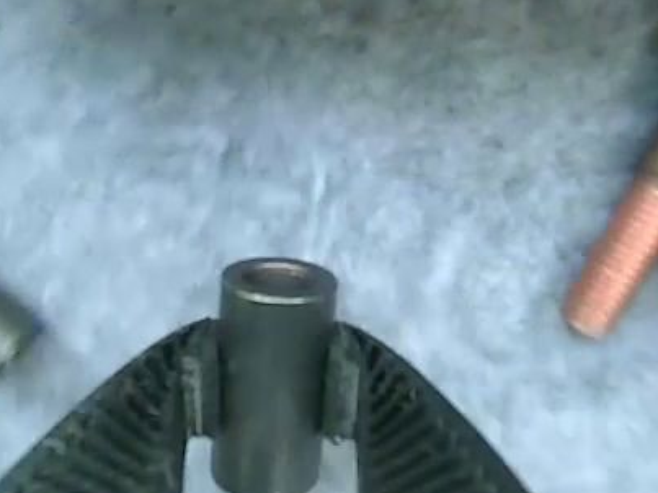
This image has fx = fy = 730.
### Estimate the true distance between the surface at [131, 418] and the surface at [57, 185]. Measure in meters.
0.056

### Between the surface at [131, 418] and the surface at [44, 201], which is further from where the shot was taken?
surface at [44, 201]

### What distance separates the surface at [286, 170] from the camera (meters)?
0.128

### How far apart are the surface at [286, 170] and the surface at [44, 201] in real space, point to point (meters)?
0.046

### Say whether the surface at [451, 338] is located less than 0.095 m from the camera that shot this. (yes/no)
no

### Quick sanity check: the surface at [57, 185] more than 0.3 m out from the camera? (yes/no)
no

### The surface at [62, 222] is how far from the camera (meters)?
0.136

